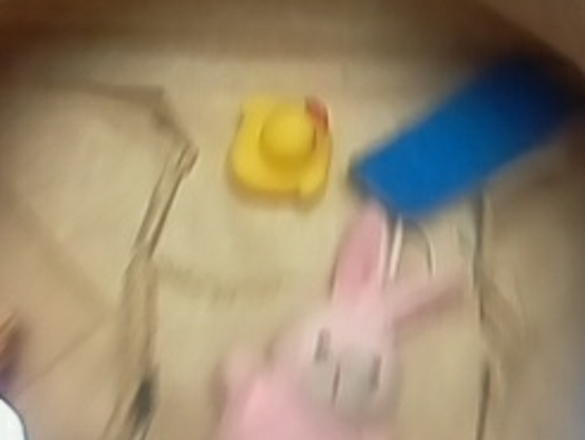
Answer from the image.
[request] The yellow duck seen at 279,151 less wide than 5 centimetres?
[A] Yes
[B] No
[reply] A
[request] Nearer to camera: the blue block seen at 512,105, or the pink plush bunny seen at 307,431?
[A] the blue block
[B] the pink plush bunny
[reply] B
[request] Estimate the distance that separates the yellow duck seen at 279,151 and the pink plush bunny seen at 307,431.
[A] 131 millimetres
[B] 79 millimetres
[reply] B
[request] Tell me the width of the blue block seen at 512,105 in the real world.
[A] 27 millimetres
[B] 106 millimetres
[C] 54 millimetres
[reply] A
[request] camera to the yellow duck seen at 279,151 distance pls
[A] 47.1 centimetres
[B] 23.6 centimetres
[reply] B
